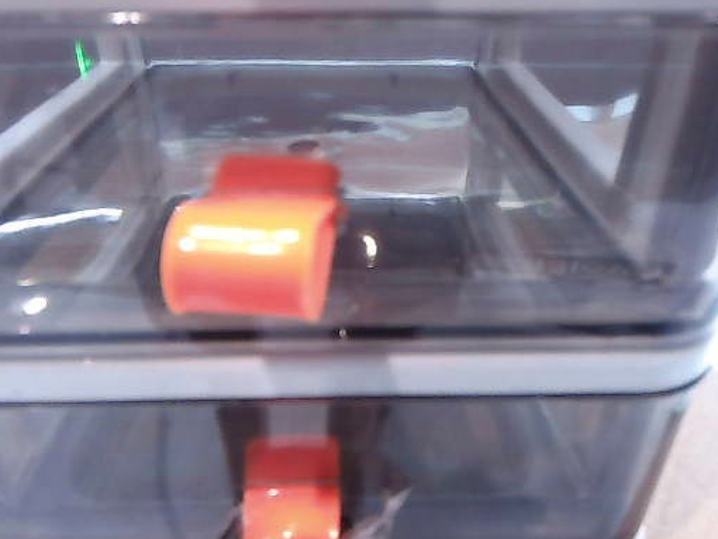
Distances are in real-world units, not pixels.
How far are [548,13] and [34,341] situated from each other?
7.8 cm

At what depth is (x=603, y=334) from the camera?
94 mm

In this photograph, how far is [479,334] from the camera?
0.306ft

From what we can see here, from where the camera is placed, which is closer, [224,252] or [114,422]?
[224,252]

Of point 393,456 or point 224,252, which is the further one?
point 393,456

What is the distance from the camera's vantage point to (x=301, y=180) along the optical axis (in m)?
0.084

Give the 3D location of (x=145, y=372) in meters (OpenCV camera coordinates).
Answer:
(-0.030, 0.015, 0.091)

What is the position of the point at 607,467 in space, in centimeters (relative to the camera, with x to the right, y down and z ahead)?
(4.2, 3.3, 10.8)

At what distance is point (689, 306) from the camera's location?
9.3 cm

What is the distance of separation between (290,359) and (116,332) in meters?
0.025

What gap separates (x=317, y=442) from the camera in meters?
0.103

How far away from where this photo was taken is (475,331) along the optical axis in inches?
3.66

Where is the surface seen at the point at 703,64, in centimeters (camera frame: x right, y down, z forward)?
(4.2, -2.5, 7.9)

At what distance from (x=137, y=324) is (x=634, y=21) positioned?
0.073m

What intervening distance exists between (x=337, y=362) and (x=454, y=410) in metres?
0.022

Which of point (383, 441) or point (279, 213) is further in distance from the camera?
point (383, 441)

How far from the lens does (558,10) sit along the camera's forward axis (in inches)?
2.78

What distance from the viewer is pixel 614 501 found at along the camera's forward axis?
11.0 cm

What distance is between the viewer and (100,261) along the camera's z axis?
92 millimetres

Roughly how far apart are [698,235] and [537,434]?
39mm

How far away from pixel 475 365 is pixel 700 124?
4.4 cm
